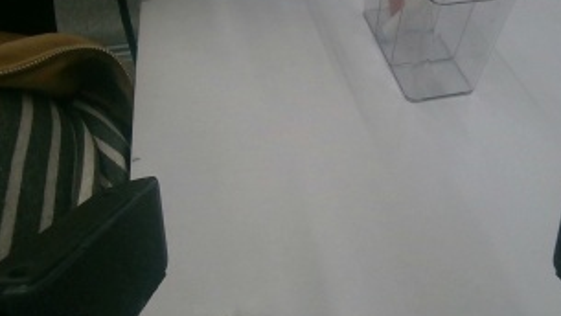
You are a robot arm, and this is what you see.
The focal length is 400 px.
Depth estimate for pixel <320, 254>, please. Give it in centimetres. That's 23.7 centimetres.
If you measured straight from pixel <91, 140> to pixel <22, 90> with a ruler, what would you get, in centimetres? Looks like 6.3 centimetres.
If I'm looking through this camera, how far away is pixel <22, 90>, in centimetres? Its depth is about 31.9 centimetres.
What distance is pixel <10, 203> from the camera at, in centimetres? Somewhere near 26.2 centimetres.
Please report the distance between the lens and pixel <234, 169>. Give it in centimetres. 27.6 centimetres, roughly.
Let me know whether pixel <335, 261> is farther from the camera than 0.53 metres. No.
